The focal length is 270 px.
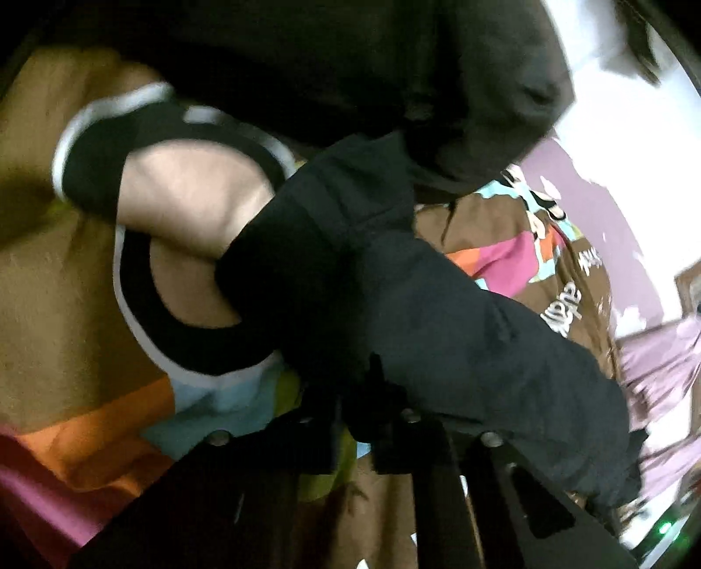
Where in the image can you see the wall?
(613, 143)

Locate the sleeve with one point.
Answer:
(393, 306)

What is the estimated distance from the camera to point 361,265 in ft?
0.456

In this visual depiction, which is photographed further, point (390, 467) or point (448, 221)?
point (448, 221)

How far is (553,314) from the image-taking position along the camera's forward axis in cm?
34.4

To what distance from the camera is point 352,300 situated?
5.22 inches

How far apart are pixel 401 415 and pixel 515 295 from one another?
13.67 inches

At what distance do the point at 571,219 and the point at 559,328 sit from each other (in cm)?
94.8

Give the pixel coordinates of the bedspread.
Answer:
(83,420)

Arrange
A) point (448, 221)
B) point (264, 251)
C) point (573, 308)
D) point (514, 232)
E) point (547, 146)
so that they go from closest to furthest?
point (264, 251) → point (448, 221) → point (514, 232) → point (573, 308) → point (547, 146)

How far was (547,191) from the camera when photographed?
0.927 meters

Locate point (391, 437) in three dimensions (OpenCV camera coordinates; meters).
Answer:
(0.013, 0.045, 0.077)

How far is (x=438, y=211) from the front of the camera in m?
0.293

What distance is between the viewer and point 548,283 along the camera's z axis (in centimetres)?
47.1

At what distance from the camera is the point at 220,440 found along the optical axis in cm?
6.4

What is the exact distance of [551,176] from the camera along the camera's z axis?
2.912 ft

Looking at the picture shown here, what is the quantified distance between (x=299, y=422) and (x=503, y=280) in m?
0.312

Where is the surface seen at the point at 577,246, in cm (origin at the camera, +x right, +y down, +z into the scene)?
(74.3, -16.1, 64.2)

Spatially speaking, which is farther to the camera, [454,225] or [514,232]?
[514,232]

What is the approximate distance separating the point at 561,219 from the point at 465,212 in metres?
0.703
